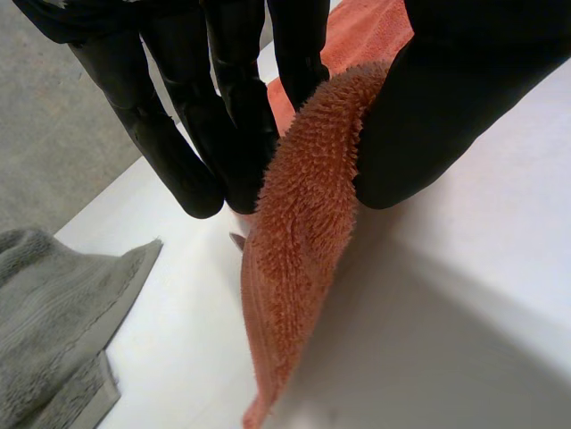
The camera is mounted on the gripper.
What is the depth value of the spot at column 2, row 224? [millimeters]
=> 576 mm.
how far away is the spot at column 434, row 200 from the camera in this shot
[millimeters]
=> 204 mm.
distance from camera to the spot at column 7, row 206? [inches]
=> 22.5 in.
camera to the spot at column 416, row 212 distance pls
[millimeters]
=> 204 mm.
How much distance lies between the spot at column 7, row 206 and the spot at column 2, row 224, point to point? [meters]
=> 0.033 m.
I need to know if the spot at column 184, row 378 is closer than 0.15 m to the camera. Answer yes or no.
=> No.
